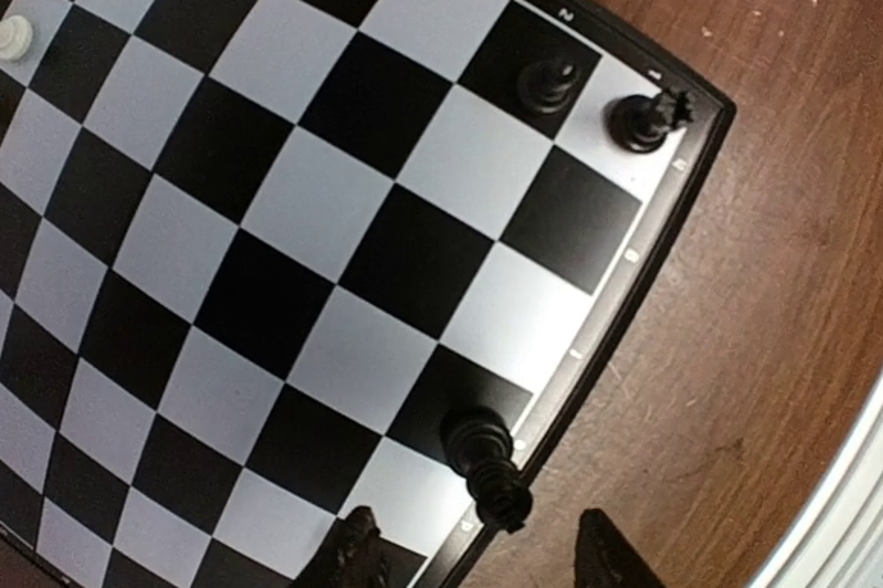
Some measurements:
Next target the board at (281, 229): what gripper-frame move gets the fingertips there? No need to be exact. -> Go 5 cm to the left, 4 cm up and 6 cm forward.
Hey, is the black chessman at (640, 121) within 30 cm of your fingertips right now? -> Yes.
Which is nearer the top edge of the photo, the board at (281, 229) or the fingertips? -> The board at (281, 229) is closer to the top edge than the fingertips.
